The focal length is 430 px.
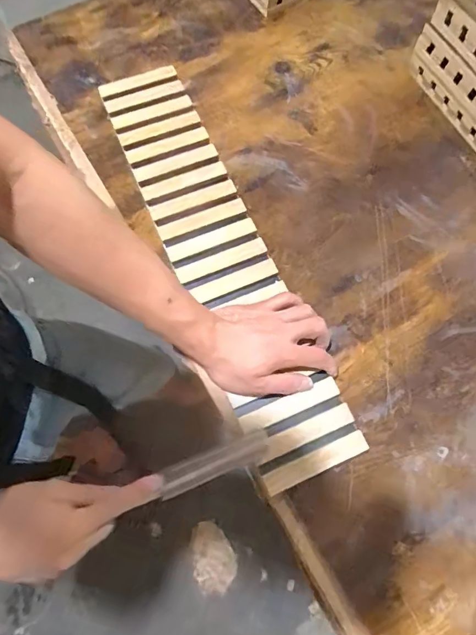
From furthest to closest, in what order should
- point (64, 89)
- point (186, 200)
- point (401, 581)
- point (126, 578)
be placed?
point (126, 578) > point (64, 89) > point (186, 200) > point (401, 581)

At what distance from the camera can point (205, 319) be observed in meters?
0.431

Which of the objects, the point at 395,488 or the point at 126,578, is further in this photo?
the point at 126,578

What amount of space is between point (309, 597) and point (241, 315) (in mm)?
1005

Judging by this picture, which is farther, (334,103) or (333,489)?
(334,103)

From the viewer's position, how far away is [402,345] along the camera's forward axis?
0.501m

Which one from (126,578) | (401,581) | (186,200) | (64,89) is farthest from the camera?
(126,578)

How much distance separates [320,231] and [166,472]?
13.32 inches

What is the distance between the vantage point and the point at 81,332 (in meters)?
0.704

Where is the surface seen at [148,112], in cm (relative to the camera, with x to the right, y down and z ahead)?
(-12.5, -28.5, 58.3)

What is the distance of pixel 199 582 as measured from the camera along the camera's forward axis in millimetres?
1210

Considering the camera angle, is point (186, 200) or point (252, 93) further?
point (252, 93)

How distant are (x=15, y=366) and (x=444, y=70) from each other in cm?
67.5

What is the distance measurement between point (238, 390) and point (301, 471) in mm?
102

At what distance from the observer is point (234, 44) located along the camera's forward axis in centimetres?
66.2

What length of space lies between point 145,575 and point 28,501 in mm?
1030

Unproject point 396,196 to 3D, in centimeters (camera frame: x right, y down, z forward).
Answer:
(21.0, -16.2, 56.4)

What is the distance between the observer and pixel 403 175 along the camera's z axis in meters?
0.575

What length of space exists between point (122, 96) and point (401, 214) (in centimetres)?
41.6

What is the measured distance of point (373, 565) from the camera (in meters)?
0.426

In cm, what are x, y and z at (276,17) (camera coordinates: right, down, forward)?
(6.2, -48.0, 66.6)

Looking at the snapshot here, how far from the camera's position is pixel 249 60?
0.652 metres

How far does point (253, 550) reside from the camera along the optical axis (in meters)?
1.201
